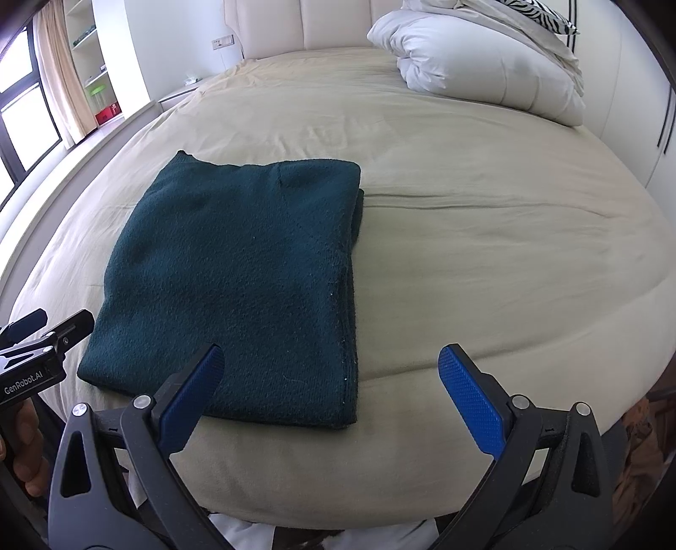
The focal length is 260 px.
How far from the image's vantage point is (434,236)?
223 millimetres

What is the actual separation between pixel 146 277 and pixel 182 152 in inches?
8.89

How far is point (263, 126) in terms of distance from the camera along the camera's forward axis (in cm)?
40.5

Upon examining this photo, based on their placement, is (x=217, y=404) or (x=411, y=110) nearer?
(x=217, y=404)

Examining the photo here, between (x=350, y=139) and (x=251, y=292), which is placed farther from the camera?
(x=350, y=139)

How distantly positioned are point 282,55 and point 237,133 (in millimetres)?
1343

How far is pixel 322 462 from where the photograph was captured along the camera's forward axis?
0.12 meters

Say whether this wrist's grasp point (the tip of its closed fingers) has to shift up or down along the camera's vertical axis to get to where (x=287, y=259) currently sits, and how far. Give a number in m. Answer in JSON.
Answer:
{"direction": "up", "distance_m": 0.044}

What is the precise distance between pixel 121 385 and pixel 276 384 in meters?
0.13

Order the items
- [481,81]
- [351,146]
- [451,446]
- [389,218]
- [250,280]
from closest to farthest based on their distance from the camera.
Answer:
[451,446], [250,280], [389,218], [351,146], [481,81]

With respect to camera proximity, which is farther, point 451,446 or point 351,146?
point 351,146

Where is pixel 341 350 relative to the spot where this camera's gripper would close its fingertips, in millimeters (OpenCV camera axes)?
(6, 8, 13)

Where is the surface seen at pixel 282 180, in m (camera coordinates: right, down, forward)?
(-0.044, -0.086, 0.237)

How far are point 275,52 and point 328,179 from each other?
1735 millimetres

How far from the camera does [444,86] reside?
1.483ft

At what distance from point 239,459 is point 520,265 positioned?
274 millimetres

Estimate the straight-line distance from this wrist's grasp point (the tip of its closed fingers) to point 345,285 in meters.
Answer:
0.04

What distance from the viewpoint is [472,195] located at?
257 mm

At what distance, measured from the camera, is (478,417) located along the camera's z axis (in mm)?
66

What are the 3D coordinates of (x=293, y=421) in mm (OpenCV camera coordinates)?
(-19, 84, 127)

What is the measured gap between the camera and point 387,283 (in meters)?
0.20

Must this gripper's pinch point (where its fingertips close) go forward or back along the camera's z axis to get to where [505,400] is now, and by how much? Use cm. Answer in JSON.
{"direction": "back", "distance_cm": 6.7}

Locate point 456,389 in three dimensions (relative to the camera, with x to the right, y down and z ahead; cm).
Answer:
(5.1, 4.7, 8.7)

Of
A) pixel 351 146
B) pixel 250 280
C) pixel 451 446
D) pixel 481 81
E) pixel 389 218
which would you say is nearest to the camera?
pixel 451 446

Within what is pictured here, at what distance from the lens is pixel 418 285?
0.636ft

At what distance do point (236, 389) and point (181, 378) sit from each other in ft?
0.22

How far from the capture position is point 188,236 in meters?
0.20
